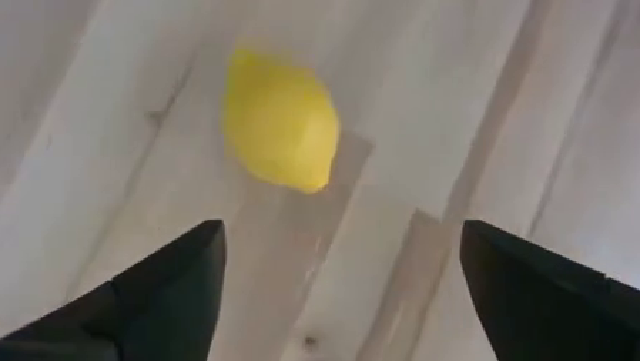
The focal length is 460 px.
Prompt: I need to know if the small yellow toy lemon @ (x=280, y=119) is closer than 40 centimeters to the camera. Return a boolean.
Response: true

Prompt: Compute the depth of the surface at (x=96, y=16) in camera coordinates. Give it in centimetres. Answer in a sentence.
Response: It's 19.0 centimeters away.

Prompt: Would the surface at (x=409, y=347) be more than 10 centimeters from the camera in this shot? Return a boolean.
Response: true

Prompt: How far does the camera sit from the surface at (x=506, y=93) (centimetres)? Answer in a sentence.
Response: It's roughly 22.1 centimeters from the lens.

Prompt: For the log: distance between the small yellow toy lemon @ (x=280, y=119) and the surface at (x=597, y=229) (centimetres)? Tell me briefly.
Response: ~16.8 centimeters

